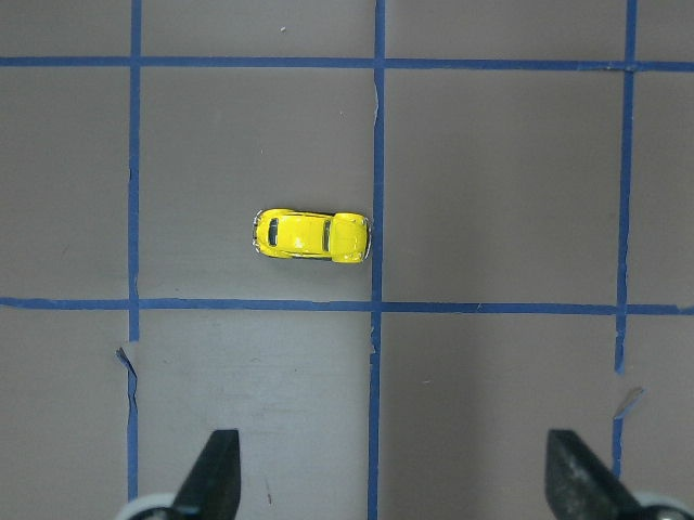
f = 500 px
how far sideways is the car at (285, 233) from the tool tip
[centimeters] Roughly is fine.
Answer: 7 centimeters left
Depth to the car at (285, 233), please. [centimeters] Roughly is fine.
Answer: 47 centimeters
Tell me the up/down offset of the car at (285, 233) relative to the end effector's line of sight in the wrist image. [centimeters] Roughly is fine.
Answer: 5 centimeters up
